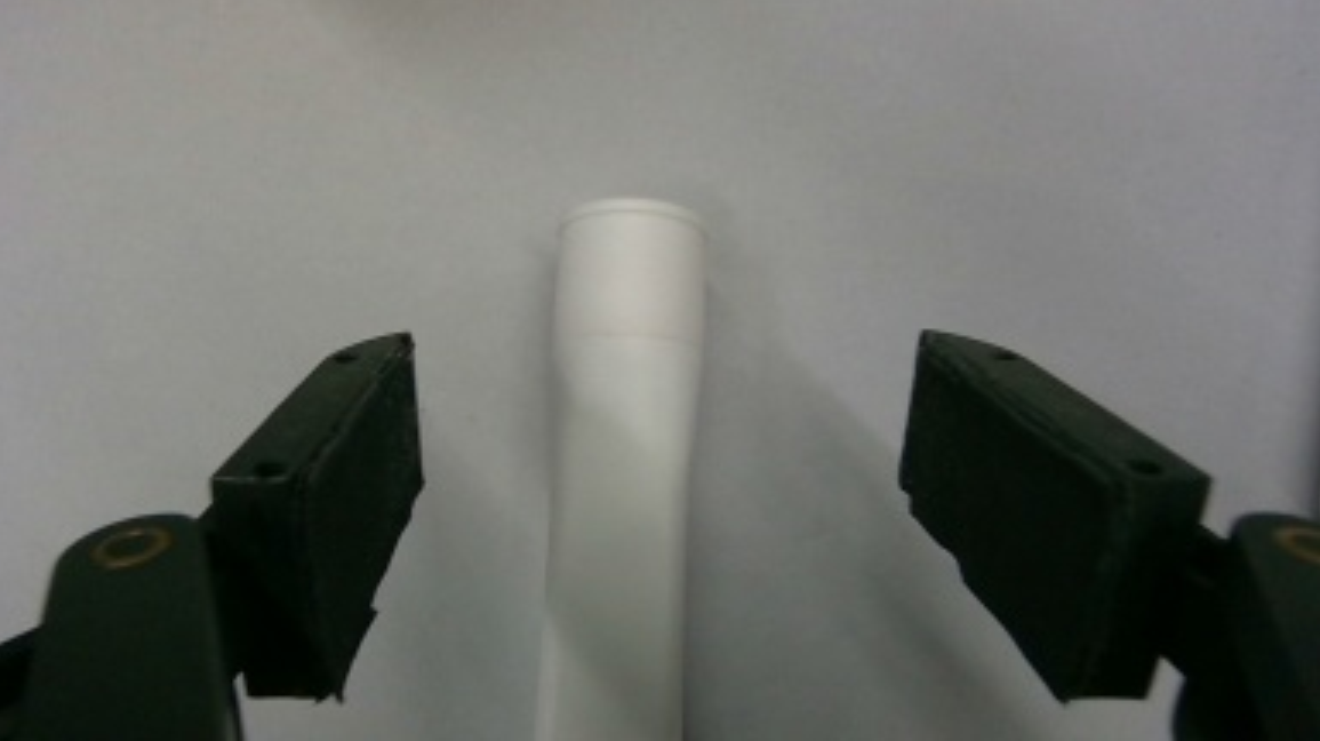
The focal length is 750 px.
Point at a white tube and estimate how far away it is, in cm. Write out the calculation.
Location: (629, 283)
Opposite edges: (555, 468), (682, 474)
Span in the image = sqrt((682 - 555)^2 + (474 - 468)^2) = 127 px
True span: about 2.0 cm
Distance = focal length * true span / span in the image = 750 * 2.0 / 127 = 11.8 cm
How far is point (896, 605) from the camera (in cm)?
11.6
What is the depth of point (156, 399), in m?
0.13
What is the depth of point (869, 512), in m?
0.12
